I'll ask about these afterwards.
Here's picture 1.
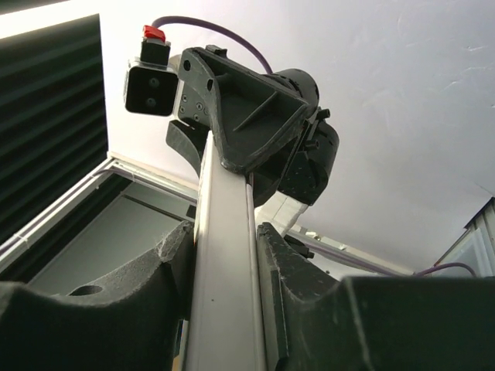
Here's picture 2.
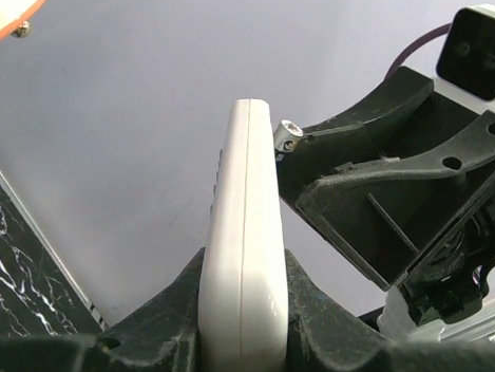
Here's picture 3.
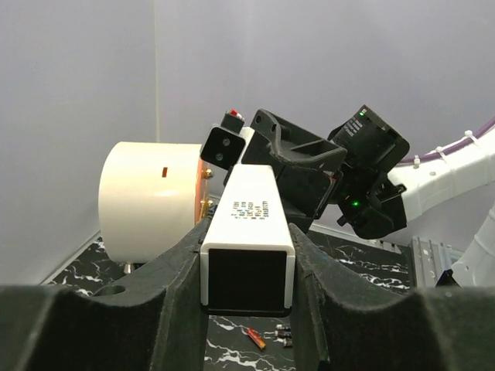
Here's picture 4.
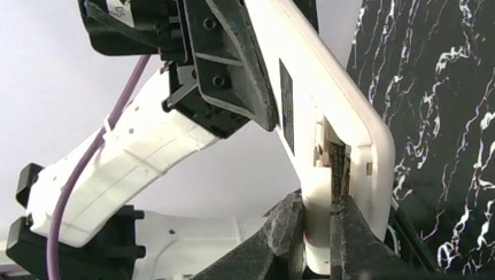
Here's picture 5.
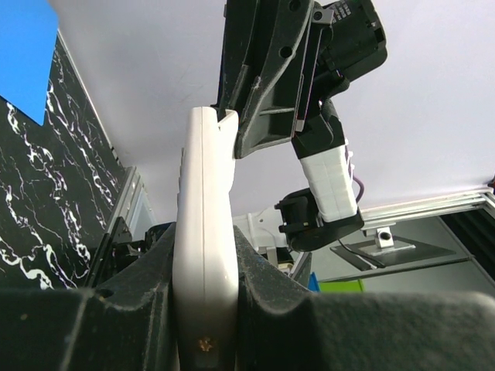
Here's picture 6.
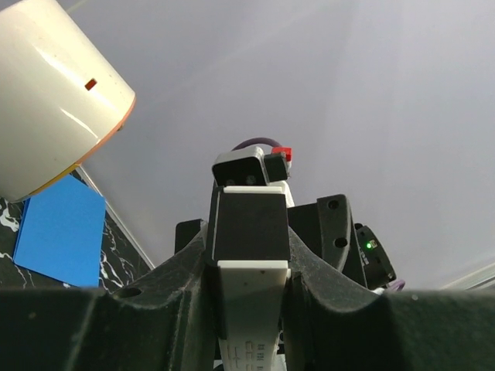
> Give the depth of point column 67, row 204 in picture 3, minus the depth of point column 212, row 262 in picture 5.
62.5 cm.
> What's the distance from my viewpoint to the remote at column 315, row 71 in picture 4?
15.6 cm.
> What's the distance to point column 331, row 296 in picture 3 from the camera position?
6.7 cm.
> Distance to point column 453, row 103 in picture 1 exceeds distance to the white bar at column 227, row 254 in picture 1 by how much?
48.1 cm.
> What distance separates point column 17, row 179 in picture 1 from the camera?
241.4 cm.
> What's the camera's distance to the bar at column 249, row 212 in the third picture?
12.9 cm.
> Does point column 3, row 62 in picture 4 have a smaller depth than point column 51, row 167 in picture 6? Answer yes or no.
No.
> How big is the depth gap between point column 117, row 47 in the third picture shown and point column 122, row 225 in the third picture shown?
14.8 cm.
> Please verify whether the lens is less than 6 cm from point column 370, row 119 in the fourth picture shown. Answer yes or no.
No.
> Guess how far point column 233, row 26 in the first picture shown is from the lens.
66.4 cm.
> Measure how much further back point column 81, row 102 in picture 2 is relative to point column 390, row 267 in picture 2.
52.4 cm.
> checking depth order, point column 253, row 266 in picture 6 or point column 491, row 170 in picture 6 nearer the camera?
Point column 253, row 266 in picture 6.
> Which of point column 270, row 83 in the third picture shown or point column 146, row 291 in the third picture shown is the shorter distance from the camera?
Point column 146, row 291 in the third picture shown.
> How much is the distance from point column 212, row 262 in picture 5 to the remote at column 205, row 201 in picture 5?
2.3 cm.
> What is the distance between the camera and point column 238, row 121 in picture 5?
20.5 cm.
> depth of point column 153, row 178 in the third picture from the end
45.1 cm.
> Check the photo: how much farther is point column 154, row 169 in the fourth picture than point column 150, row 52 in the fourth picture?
8.0 cm.
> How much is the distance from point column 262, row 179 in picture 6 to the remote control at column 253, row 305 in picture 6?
17.2 cm.
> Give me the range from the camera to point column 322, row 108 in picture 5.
36.0 cm.
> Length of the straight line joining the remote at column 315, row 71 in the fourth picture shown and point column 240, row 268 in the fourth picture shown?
8.4 cm.
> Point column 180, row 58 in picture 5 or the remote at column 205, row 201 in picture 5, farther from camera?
Point column 180, row 58 in picture 5.
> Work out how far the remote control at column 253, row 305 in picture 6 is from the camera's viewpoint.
9.8 cm.
